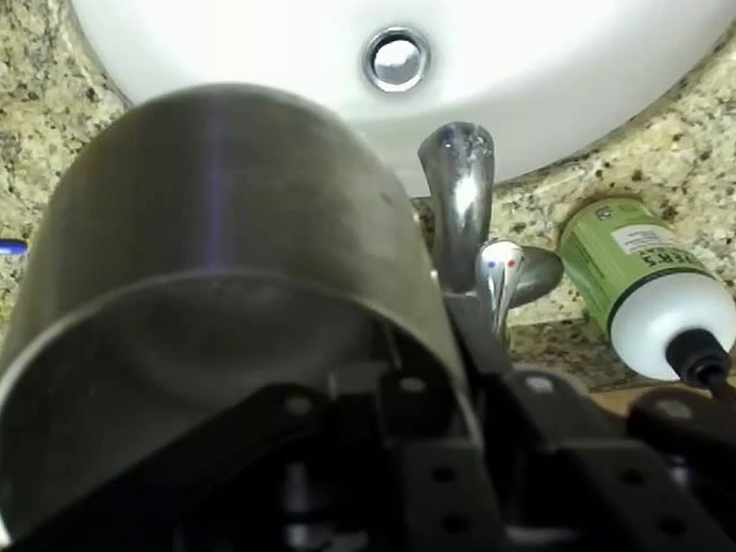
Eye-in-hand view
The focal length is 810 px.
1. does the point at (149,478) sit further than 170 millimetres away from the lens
No.
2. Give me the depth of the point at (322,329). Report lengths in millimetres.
212 millimetres.
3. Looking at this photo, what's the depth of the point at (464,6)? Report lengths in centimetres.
49.6 centimetres.
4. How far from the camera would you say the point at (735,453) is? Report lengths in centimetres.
11.6 centimetres.
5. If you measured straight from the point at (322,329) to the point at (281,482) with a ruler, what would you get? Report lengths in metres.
0.100 metres.
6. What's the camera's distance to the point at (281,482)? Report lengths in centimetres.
11.3 centimetres.
